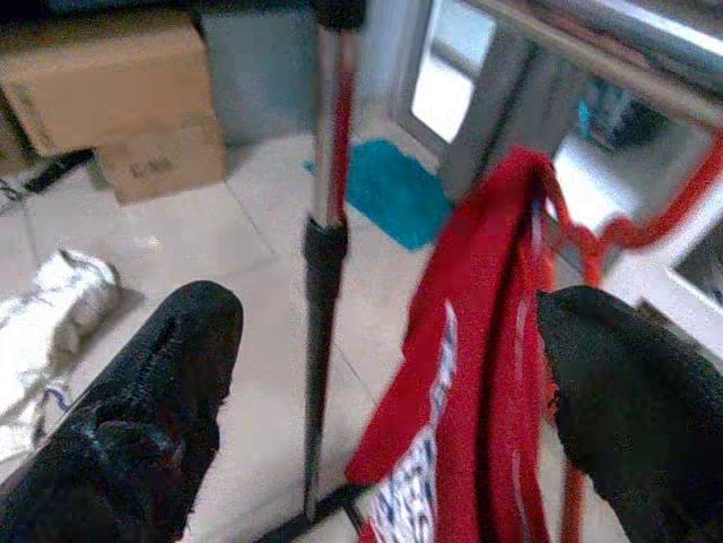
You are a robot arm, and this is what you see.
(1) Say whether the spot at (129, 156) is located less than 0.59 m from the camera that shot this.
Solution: No.
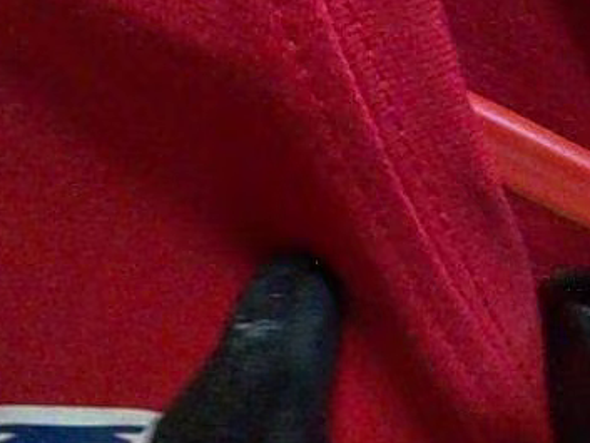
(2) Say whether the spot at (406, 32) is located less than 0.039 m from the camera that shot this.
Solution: No.
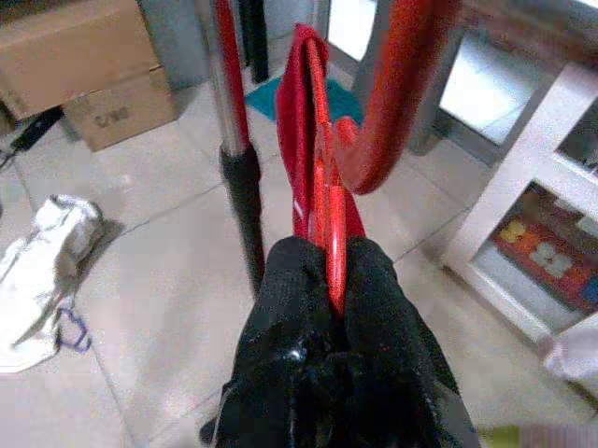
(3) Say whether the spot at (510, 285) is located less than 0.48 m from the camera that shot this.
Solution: No.
